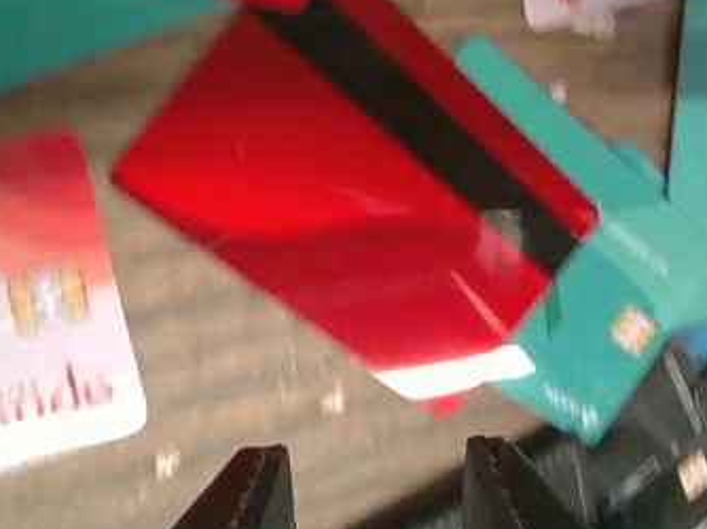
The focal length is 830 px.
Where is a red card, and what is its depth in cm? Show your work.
Location: (327, 153)
Opposite edges: (287, 304), (468, 83)
Span in the image = √((468 - 287)² + (304 - 83)²) = 286 px
Real span ≈ 5.2 cm
Distance from the camera = focal length · real span / span in the image = 830 · 5.2 / 286 = 15.1 cm
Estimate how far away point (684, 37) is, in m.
0.17
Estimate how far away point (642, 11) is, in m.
0.17
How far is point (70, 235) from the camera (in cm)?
13.2
